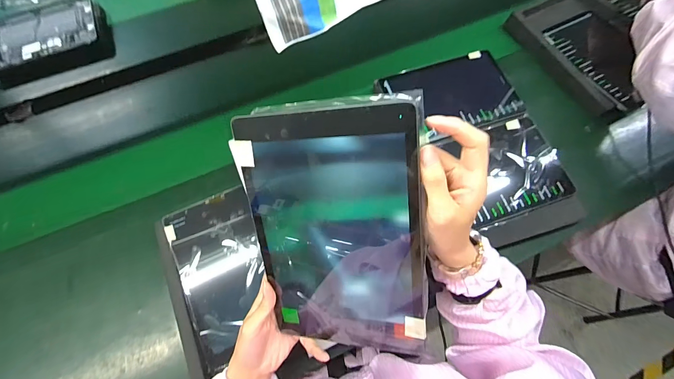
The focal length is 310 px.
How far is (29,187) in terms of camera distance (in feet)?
1.745

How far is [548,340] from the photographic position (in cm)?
103.2

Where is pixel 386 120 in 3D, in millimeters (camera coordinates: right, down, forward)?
(38, -54, 243)

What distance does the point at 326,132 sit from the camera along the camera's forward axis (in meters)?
0.260

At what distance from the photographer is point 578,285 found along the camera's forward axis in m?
1.111

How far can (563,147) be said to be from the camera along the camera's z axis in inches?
28.82

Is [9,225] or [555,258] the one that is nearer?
[9,225]

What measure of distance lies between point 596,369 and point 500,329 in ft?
3.449

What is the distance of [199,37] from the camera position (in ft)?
2.648

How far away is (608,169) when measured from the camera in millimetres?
640

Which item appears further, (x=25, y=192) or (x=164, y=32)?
(x=164, y=32)

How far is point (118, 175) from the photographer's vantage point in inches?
21.32

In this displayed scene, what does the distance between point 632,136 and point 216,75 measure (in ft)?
2.910

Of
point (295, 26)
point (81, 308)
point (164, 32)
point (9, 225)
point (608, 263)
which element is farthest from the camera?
point (164, 32)

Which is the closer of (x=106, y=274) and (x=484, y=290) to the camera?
(x=484, y=290)

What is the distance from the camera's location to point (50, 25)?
2.352 feet

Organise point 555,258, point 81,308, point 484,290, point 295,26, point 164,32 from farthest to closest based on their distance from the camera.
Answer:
point 555,258
point 164,32
point 81,308
point 295,26
point 484,290

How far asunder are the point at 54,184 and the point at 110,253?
0.551 ft

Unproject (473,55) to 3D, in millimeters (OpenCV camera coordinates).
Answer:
(288, -283, 654)

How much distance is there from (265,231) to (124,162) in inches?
15.05

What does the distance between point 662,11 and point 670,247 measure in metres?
0.420

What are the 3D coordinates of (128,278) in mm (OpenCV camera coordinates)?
(-332, 143, 495)

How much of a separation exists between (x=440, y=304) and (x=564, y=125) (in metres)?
0.588
